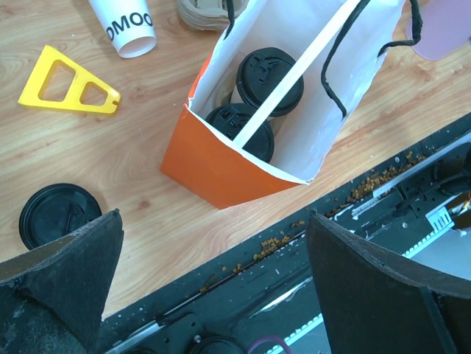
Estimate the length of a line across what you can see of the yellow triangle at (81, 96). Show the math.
True size ≈ 12.3 cm
Endpoints: (31, 73), (113, 112)
Size in the image = √((113 - 31)² + (112 - 73)²) = 91 px
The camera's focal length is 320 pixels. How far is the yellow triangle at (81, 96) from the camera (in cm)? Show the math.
Distance from the camera = focal length · true size / size in the image = 320 · 12.3 / 91 = 43.3 cm
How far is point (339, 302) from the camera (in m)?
0.11
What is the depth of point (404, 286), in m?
0.07
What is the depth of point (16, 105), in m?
0.44
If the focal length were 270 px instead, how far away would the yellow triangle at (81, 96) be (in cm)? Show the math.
Distance from the camera = focal length · true size / size in the image = 270 · 12.3 / 91 = 36.5 cm
